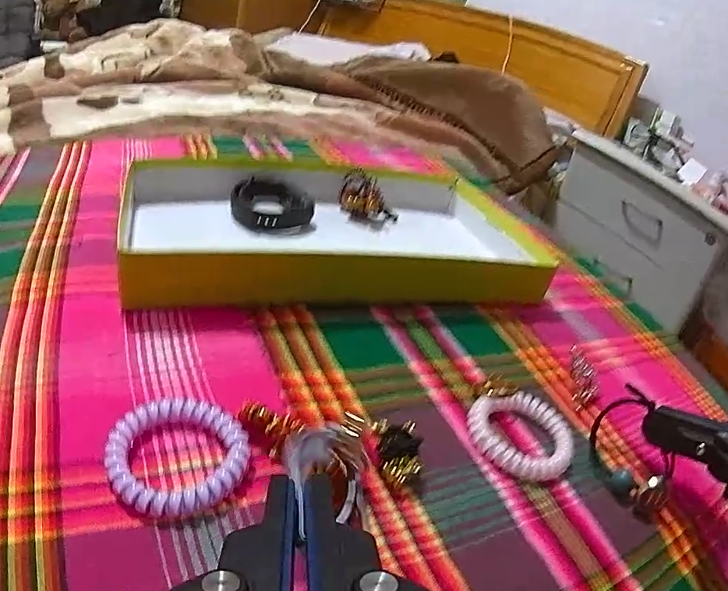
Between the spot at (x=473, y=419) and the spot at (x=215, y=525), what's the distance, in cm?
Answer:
roughly 12.3 centimeters
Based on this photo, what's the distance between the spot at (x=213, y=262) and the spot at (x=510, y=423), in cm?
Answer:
roughly 16.5 centimeters
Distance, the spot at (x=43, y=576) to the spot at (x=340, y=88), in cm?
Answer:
roughly 118.8 centimeters
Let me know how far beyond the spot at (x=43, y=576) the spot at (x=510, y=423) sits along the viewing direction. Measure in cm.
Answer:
roughly 11.8 centimeters
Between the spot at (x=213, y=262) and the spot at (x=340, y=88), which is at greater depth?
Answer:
the spot at (x=340, y=88)
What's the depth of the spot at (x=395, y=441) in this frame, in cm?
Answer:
roughly 18.0 centimeters
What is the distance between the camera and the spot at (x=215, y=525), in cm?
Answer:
roughly 14.0 centimeters
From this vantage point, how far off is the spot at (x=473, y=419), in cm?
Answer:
roughly 20.9 centimeters
